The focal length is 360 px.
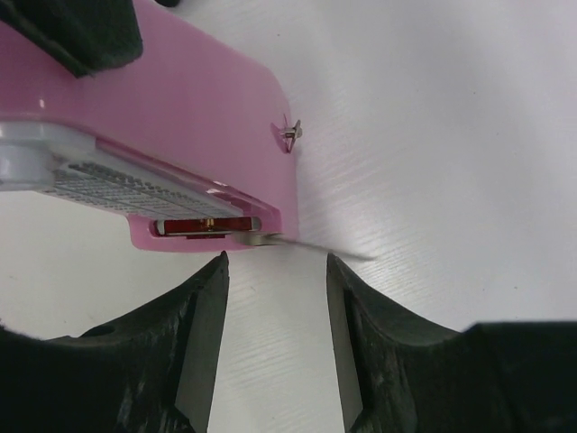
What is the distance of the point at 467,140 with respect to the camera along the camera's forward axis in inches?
9.32

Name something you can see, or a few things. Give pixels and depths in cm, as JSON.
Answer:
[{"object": "thin metal stick", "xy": [311, 245], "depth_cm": 24.6}]

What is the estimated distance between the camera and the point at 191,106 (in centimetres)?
9.0

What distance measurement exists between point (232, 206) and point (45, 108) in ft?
0.30

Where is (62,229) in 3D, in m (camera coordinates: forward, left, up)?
(0.253, 0.165, -0.008)

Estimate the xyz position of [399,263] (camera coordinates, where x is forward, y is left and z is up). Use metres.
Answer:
(0.244, -0.075, -0.031)

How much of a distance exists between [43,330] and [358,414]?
10.51 inches

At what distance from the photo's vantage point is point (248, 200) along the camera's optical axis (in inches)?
5.65

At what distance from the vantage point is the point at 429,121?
9.34 inches

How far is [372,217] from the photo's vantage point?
0.24 meters

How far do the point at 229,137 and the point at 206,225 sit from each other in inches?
2.84

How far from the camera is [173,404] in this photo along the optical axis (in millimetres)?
79

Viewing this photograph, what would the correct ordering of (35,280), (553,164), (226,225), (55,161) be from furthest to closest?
1. (35,280)
2. (553,164)
3. (226,225)
4. (55,161)

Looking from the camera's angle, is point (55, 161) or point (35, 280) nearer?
point (55, 161)

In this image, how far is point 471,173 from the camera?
238 millimetres

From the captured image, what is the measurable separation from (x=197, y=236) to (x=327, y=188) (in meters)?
0.10

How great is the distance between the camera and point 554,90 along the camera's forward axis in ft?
0.76

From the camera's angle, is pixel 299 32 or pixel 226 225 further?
pixel 299 32
